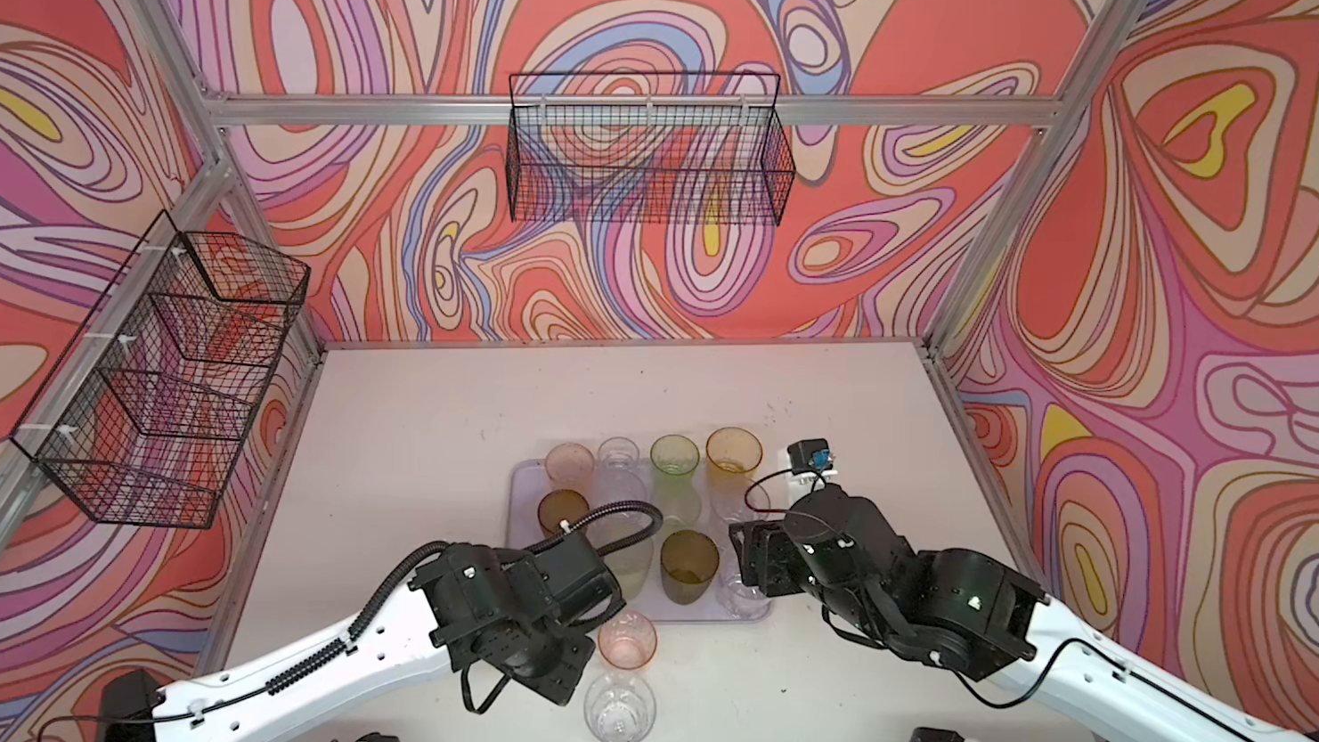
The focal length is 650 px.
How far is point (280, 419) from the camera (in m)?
1.167
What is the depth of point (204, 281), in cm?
88.2
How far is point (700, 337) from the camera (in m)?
1.267
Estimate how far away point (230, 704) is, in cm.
41.7
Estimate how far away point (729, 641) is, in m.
0.884
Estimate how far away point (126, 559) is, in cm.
78.5
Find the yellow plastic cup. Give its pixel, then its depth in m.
(730, 450), 1.025 m
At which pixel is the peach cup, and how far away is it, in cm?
(570, 465), 101.3 cm
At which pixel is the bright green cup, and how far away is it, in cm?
(674, 457), 103.6 cm
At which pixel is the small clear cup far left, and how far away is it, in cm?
(618, 457), 103.0 cm
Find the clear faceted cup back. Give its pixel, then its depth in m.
(753, 605), 0.854 m
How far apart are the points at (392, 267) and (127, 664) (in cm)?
68.7
